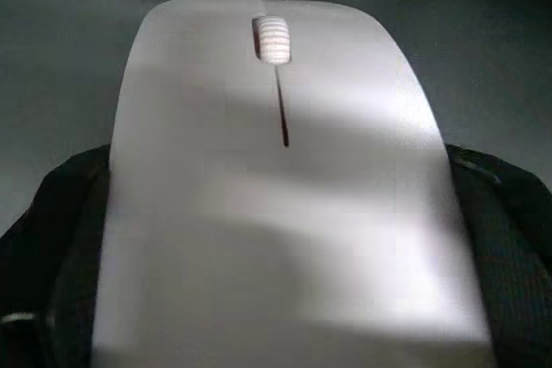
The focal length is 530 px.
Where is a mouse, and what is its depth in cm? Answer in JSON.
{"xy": [288, 279], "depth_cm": 7.3}
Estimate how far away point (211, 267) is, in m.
0.07
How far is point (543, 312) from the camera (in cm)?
6.3
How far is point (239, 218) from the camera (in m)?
0.08
